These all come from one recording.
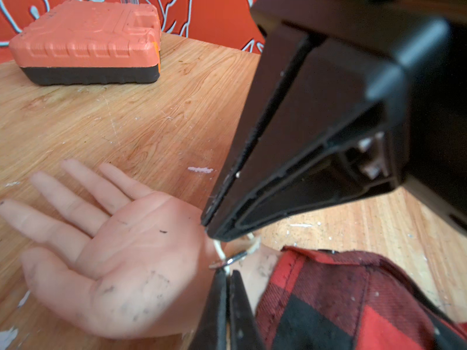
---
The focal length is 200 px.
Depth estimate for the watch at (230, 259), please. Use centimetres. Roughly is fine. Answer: 10 cm
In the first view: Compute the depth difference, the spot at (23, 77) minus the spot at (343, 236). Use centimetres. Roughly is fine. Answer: 12 cm
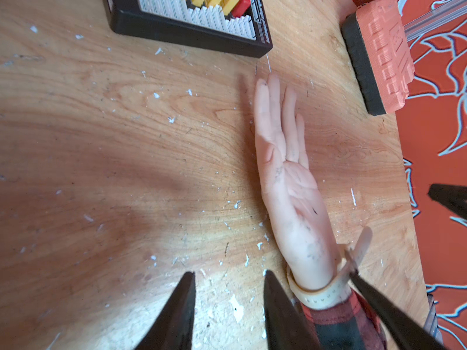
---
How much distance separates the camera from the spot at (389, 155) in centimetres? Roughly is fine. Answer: 49 cm
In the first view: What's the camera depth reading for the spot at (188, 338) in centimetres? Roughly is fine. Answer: 13 cm
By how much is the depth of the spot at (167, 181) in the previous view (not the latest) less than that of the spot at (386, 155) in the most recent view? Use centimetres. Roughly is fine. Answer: 26 cm
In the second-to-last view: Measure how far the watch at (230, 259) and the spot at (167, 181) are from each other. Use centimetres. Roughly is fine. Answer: 13 cm
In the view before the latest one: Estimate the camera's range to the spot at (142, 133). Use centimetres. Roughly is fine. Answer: 25 cm
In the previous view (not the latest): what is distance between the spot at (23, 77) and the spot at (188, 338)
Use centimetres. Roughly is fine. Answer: 43 cm
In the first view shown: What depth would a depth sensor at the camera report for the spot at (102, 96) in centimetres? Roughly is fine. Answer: 29 cm
